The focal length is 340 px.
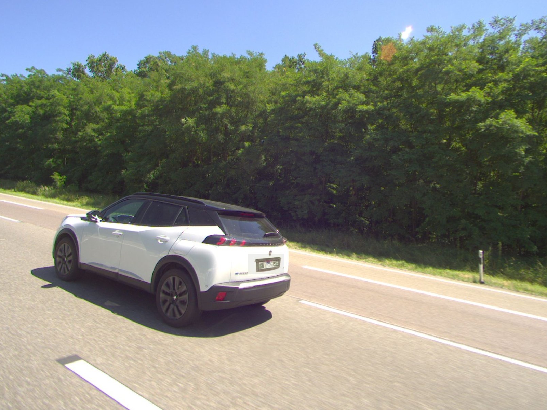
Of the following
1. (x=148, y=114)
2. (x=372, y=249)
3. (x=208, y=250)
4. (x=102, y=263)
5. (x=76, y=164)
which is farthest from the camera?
(x=76, y=164)

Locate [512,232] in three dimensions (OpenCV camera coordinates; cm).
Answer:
(1218, 134, 1657)

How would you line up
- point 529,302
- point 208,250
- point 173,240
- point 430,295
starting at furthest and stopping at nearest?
1. point 529,302
2. point 430,295
3. point 173,240
4. point 208,250

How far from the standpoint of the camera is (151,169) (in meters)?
31.9

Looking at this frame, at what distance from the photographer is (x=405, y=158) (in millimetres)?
17039

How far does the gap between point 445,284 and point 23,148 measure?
57076 millimetres

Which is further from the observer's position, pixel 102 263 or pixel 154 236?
pixel 102 263

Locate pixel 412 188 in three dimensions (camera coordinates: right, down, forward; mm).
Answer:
(7747, -883, 18426)

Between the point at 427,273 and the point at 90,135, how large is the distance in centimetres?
3766

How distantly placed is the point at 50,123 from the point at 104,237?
51.1 meters

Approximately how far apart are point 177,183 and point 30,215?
44.7 ft

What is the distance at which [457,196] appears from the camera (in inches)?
676

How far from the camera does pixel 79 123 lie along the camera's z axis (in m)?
38.7

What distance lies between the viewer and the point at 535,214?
1666 cm

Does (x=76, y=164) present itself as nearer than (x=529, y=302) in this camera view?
No

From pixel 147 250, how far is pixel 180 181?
25542 millimetres

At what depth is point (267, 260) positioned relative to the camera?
11.3 ft

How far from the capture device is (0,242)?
8.28m

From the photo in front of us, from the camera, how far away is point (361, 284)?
844 cm

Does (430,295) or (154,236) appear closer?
(154,236)

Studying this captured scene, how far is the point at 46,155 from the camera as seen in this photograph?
45854 mm

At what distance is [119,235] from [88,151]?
39593 mm

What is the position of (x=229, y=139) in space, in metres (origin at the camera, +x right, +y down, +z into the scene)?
(-3.52, -5.03, 27.55)
